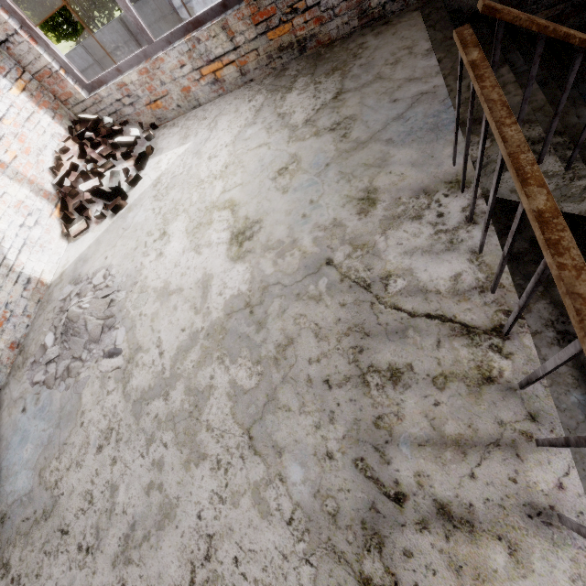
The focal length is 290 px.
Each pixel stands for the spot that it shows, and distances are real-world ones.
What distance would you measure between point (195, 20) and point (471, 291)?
4184 mm

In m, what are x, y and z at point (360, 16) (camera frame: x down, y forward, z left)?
(-3.04, 3.23, -0.74)

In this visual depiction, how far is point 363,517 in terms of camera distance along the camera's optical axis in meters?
1.43

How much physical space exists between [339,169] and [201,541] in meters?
2.77

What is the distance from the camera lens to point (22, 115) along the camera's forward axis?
3.71m

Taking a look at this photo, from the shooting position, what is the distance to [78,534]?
6.61 ft

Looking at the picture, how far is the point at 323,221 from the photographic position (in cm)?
234

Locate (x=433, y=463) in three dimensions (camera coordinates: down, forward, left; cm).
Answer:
(82, 141, -68)

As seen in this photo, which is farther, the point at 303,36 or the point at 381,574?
the point at 303,36

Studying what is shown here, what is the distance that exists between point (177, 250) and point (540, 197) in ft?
9.21

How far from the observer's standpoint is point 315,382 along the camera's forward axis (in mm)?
1808

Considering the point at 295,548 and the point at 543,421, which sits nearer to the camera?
the point at 543,421

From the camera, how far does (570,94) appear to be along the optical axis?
2.81m

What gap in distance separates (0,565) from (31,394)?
1.32 meters

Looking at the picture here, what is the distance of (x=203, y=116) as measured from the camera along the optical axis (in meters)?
3.99

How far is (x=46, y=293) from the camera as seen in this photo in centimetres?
364

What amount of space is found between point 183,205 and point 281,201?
4.19ft

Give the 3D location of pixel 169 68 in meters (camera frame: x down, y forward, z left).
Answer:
(-2.87, 3.74, 1.57)

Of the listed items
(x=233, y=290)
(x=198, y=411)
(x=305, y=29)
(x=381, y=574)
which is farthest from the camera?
(x=305, y=29)

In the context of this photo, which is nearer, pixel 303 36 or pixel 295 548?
pixel 295 548

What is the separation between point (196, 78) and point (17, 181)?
2556mm

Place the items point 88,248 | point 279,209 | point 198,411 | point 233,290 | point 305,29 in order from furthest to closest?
point 88,248
point 305,29
point 279,209
point 233,290
point 198,411

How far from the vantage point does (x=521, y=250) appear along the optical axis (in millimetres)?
4953
